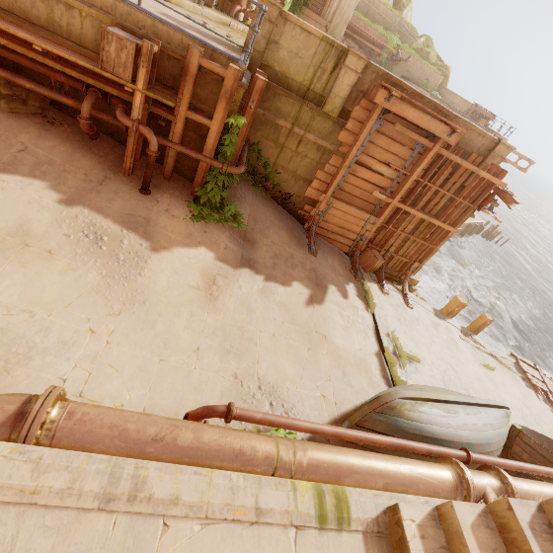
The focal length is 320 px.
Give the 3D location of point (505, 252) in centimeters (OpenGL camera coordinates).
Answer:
(2770, 296, -3777)

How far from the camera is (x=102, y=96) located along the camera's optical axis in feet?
20.7

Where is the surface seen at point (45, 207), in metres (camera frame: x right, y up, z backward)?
(-4.02, 1.20, -5.57)

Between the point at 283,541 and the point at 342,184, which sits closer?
the point at 283,541

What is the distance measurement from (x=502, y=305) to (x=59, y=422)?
92.2 feet

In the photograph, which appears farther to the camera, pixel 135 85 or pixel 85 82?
pixel 85 82

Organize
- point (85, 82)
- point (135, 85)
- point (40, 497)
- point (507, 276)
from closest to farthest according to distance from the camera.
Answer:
1. point (40, 497)
2. point (135, 85)
3. point (85, 82)
4. point (507, 276)

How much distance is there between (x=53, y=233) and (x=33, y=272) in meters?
0.85

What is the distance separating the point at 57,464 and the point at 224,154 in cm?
632

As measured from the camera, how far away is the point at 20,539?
203cm

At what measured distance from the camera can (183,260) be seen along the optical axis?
6557 mm

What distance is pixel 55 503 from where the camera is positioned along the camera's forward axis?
2.21 meters

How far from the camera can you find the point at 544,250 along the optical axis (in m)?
50.2

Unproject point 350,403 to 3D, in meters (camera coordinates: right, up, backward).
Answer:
(1.47, -2.51, -6.28)

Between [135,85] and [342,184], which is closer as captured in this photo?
[135,85]

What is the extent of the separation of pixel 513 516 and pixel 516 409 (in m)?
10.4

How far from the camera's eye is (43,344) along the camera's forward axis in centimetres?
431

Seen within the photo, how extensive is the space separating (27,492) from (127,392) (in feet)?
7.70

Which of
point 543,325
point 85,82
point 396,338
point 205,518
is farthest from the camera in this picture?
point 543,325

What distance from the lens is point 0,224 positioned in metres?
4.99

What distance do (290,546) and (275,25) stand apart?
9.25 metres

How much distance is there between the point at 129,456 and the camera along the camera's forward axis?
3283 millimetres

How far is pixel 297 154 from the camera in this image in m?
9.24
